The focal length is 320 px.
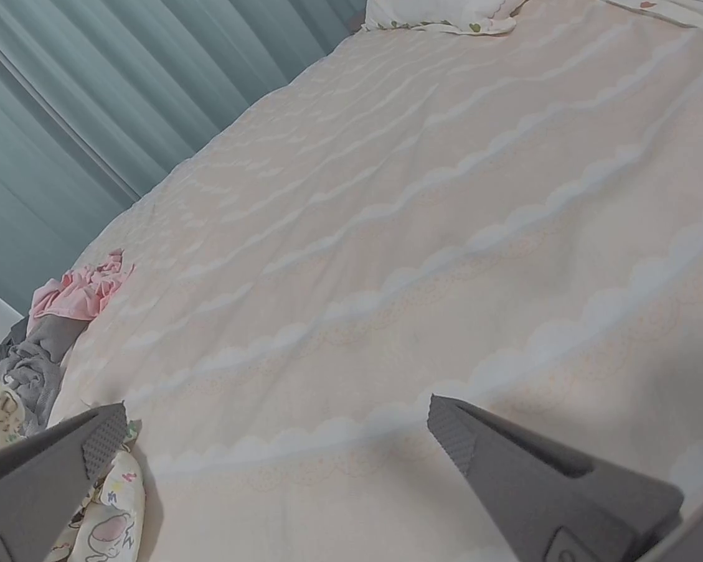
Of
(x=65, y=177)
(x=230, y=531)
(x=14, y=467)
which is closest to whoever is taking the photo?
(x=14, y=467)

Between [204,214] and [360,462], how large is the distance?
463mm

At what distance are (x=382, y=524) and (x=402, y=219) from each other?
7.47 inches

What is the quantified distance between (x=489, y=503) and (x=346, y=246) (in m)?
0.202

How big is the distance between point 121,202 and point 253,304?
5.336 feet

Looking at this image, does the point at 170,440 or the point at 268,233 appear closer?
the point at 170,440

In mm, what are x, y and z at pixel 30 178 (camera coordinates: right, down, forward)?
(-1703, -534, 1125)

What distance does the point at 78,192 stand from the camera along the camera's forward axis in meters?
1.265

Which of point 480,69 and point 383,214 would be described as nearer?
point 383,214

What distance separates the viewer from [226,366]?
0.231 meters

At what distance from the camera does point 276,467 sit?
0.164 meters

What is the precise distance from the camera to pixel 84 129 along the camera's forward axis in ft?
3.577

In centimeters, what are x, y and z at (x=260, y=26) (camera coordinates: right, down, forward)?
(-32.4, -105.4, 105.7)

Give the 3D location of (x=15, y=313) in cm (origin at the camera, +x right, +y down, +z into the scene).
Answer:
(-250.5, 33.7, 161.4)

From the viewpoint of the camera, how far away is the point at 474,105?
0.284m

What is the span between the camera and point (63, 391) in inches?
13.73

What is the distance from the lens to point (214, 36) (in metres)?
1.029

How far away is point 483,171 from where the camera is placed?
0.227m

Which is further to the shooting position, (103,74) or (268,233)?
(103,74)

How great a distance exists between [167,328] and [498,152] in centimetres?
35.4

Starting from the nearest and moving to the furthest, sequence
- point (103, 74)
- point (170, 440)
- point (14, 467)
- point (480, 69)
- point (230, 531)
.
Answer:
point (14, 467) < point (230, 531) < point (170, 440) < point (480, 69) < point (103, 74)

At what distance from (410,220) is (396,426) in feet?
0.459

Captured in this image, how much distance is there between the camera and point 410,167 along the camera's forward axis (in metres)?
0.275
